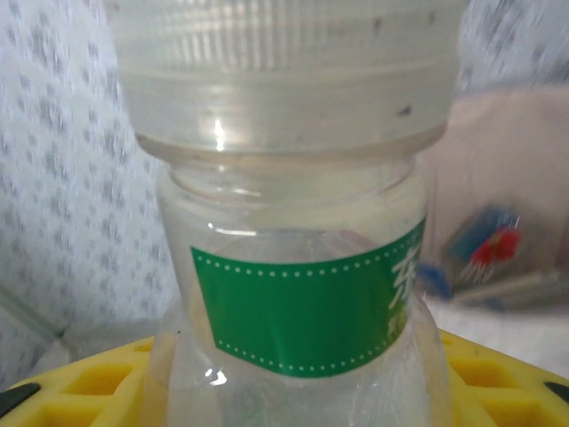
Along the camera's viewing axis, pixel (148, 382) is 0.06 m out.
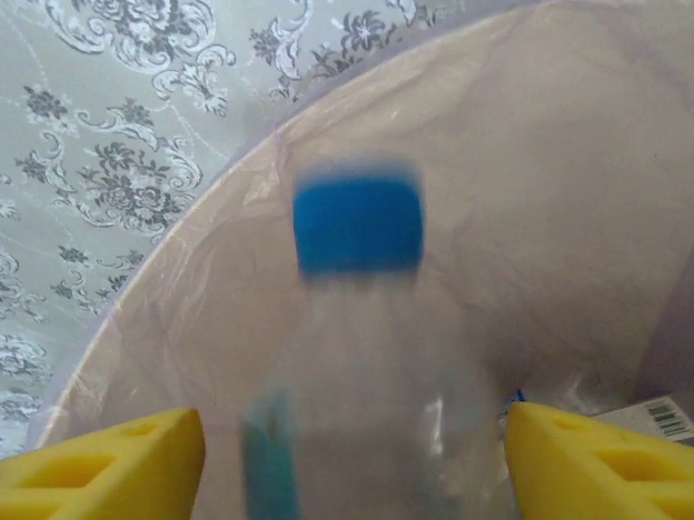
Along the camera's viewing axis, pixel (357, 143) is 0.17 m out.
